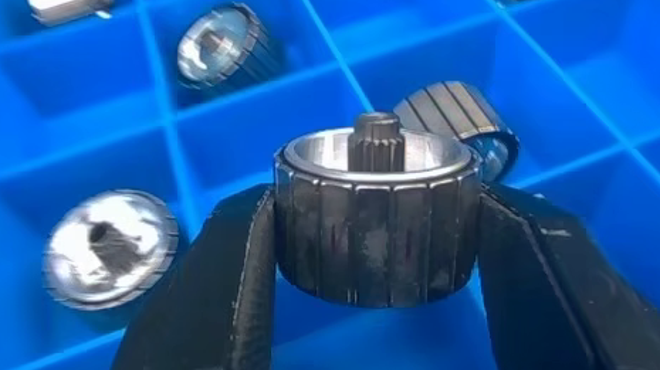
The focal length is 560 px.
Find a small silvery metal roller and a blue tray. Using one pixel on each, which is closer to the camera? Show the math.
Small silvery metal roller: at (450, 109), depth ≈ 14.6 cm
Blue tray: at (628, 77), depth ≈ 18.4 cm
Depths: 14.6 < 18.4
Closer: small silvery metal roller
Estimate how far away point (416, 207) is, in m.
0.089
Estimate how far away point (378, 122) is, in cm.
10.0
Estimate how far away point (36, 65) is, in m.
0.186
